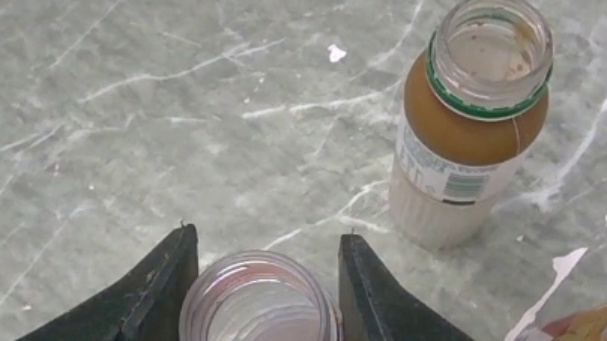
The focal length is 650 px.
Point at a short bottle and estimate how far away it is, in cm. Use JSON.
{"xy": [475, 93], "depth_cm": 20.6}
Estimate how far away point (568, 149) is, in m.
0.37
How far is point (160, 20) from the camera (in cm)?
42.1
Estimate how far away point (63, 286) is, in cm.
36.3
